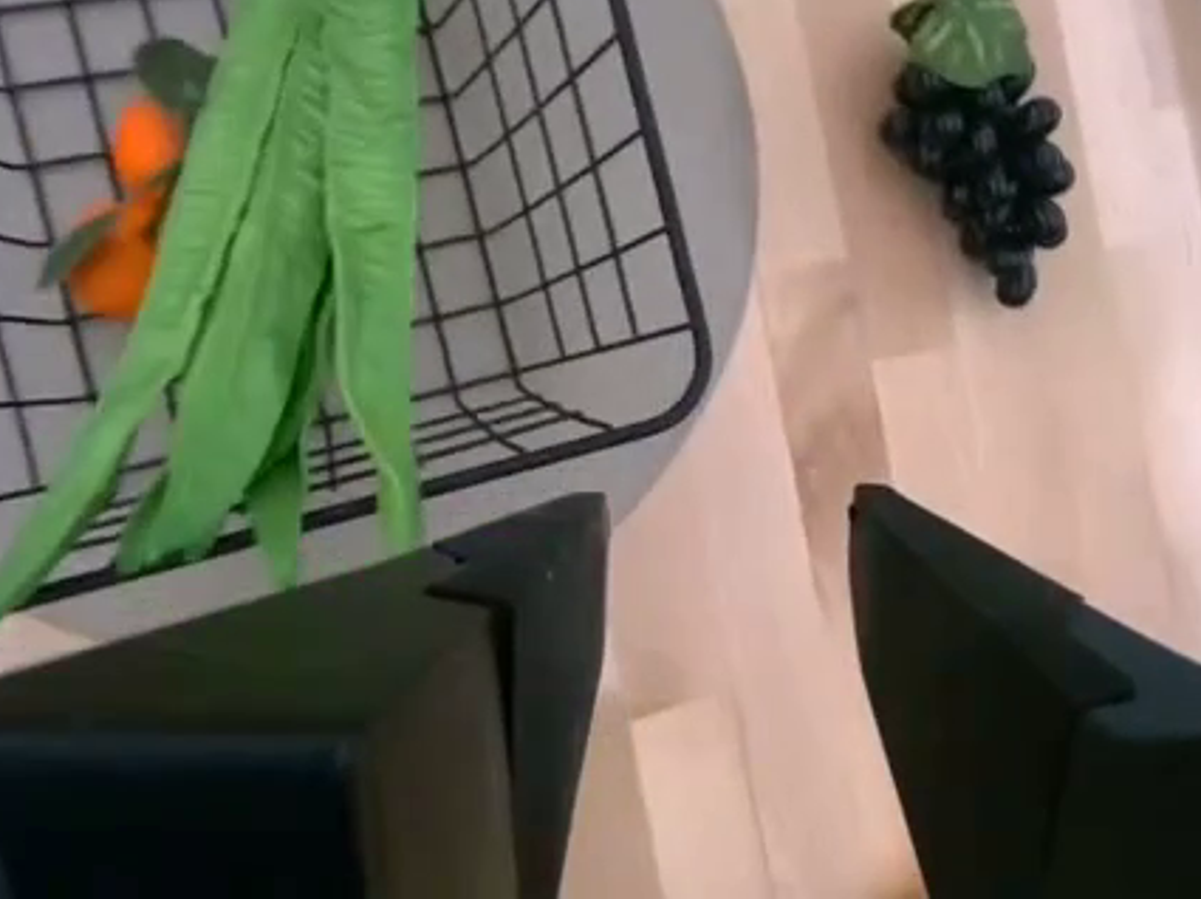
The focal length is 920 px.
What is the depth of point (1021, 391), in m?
0.438
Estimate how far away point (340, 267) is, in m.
0.242
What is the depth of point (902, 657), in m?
0.091
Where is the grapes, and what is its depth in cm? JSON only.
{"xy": [984, 122], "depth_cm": 38.6}
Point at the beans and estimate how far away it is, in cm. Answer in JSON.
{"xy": [289, 219], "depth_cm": 24.4}
